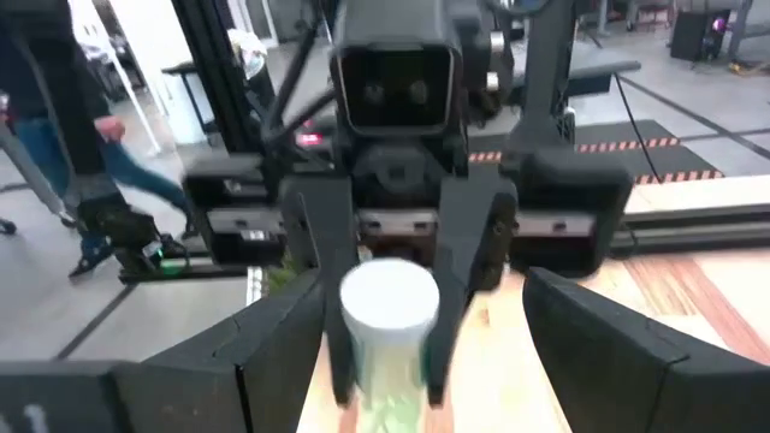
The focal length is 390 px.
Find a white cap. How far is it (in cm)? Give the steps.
Pixel: (389, 289)
Opposite edges: (342, 301), (438, 301)
Apparent size = 438 - 342 = 96 px
Physical size: about 2.5 cm
Distance from the camera = focal length * physical size / apparent size = 390 * 2.5 / 96 = 10.2 cm
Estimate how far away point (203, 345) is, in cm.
6.4
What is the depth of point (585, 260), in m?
0.182
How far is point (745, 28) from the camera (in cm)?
358.6
